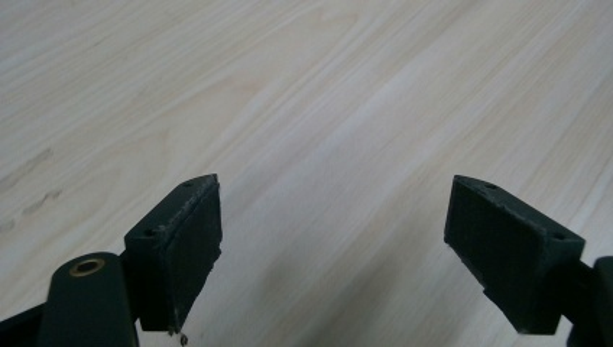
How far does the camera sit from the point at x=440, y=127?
Estimated at 0.15 m.
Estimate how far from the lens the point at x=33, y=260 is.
The point at x=33, y=260 sits about 0.14 m away.
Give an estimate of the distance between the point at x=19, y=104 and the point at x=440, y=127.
They're about 0.23 m apart.
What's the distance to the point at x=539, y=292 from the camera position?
Depth: 0.07 m.
